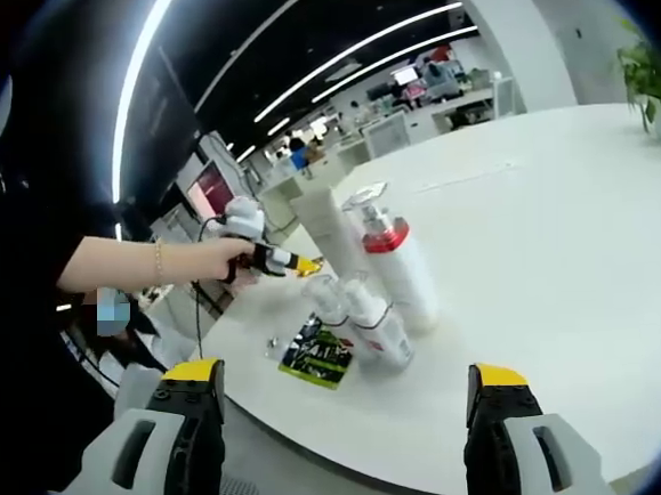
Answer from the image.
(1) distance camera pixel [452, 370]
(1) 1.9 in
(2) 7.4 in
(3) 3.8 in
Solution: (2)
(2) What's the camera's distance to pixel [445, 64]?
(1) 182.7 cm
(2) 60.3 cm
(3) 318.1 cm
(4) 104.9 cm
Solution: (3)
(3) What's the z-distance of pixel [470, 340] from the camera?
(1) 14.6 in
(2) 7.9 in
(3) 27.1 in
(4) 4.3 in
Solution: (2)
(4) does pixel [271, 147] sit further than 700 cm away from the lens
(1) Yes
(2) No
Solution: (2)
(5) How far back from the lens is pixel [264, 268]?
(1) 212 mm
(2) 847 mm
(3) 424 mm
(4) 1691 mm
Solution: (3)
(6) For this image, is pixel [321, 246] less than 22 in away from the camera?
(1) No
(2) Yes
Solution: (2)
